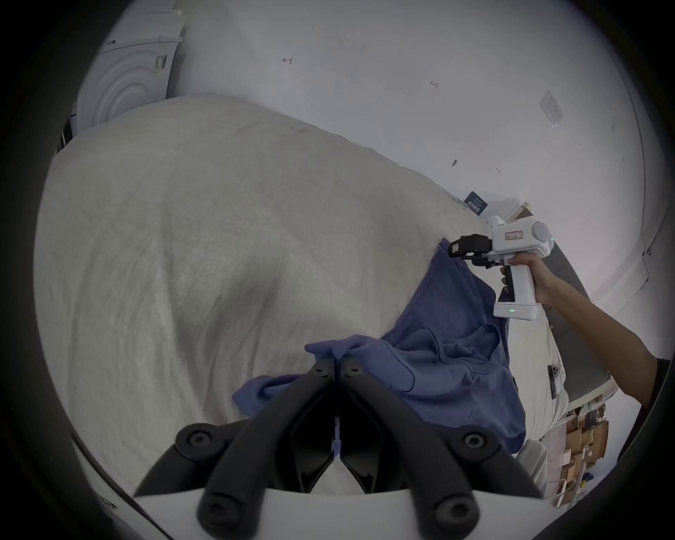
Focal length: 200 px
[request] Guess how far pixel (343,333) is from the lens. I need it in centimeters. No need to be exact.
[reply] I'd estimate 21 centimeters.
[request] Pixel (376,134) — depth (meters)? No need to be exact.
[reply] 0.81 meters from the camera.
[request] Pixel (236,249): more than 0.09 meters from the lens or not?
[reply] Yes
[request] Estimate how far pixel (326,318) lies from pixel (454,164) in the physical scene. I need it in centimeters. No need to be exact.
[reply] Roughly 112 centimeters in a straight line.
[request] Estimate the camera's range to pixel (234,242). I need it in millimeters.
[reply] Pixel (234,242) sits about 214 millimeters away.
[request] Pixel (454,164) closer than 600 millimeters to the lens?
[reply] No
